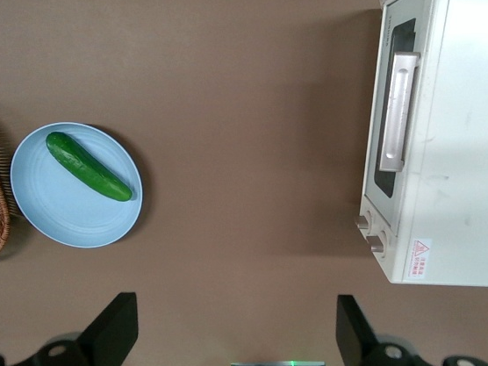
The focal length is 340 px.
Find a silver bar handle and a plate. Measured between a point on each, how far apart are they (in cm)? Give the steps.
Silver bar handle: at (405, 61), depth ≈ 36.2 cm
Plate: at (74, 215), depth ≈ 60.9 cm
Difference in the image plane ≈ 53.3 cm
Depth difference = 60.9 - 36.2 = 24.7 cm
Straight-line distance = sqrt(difference in the image plane^2 + depth difference^2) = sqrt(53.3^2 + 24.7^2) = 58.7 cm
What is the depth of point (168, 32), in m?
0.53
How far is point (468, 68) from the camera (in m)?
0.34
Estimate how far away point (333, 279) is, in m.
0.65
